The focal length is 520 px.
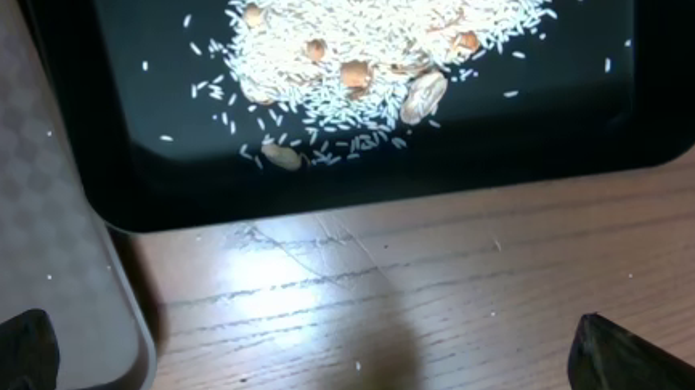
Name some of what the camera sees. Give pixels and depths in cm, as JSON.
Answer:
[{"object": "black tray", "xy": [663, 122], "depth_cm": 24.2}]

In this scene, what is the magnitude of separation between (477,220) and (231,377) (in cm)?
17.0

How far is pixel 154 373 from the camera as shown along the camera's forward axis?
29.8 centimetres

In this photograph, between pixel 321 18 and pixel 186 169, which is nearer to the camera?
pixel 321 18

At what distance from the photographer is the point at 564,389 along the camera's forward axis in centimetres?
31.6

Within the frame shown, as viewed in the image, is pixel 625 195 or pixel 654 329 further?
pixel 654 329

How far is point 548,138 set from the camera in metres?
0.262

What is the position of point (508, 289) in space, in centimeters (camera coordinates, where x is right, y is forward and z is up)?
(8.6, 29.4, -5.1)

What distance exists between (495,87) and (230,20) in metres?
0.130

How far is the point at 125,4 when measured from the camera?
236mm

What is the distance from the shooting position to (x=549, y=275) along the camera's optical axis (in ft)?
0.955

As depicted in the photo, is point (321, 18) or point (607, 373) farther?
point (321, 18)

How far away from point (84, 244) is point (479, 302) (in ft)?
0.723

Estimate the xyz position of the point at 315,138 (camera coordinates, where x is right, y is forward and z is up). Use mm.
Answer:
(-17, 260, 28)

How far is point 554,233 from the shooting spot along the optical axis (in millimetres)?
283

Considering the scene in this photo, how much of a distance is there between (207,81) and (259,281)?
0.114 meters

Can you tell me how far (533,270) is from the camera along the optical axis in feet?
0.951

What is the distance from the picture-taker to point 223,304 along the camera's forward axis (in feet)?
0.970
